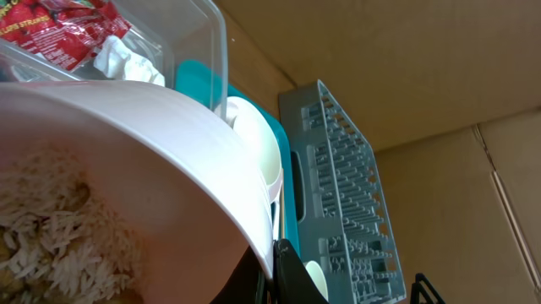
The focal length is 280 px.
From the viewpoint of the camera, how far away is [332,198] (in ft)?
1.71

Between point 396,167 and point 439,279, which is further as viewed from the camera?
point 396,167

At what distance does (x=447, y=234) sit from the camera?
103.8cm

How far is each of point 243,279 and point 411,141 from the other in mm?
1258

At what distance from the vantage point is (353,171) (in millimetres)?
745

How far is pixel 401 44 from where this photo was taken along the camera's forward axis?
2.189 ft

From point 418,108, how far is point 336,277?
0.71 m

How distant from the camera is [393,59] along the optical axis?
2.341 feet

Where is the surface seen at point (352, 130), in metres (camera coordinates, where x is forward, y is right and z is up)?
(0.860, 0.256, 0.070)

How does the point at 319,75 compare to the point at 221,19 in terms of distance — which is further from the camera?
the point at 319,75

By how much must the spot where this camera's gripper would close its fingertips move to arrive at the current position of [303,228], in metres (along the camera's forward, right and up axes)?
(0.428, 0.064, -0.111)

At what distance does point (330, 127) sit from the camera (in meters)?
0.77

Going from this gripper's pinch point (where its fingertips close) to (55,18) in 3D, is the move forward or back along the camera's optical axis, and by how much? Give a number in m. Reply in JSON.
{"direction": "forward", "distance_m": 0.146}

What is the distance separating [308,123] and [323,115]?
0.04m

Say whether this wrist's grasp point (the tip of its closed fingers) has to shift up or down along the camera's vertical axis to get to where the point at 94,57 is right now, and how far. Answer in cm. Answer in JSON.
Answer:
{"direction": "up", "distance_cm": 12.6}

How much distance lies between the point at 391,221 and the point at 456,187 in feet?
0.93

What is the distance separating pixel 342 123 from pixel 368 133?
0.28 meters

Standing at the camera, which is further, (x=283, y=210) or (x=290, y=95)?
(x=290, y=95)

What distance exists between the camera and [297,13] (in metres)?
0.57

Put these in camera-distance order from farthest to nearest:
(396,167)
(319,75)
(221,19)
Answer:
(396,167), (319,75), (221,19)

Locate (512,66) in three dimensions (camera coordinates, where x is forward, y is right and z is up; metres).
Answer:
(0.765, 0.681, 0.244)

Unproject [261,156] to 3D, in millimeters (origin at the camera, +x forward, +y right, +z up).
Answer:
(495, -17, -7)

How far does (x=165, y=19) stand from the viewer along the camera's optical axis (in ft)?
1.07

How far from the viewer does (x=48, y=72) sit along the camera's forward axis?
8.09 inches

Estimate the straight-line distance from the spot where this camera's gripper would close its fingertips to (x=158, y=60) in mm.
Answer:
332

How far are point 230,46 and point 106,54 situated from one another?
312 millimetres

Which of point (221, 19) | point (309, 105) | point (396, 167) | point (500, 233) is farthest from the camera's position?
point (396, 167)
